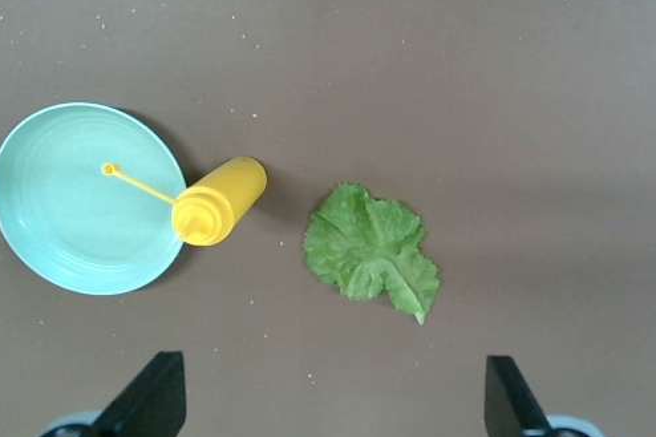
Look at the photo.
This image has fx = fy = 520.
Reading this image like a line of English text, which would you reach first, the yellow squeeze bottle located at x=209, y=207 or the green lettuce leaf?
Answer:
the yellow squeeze bottle
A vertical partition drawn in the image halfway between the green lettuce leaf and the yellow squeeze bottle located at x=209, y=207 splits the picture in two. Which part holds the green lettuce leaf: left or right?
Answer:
right
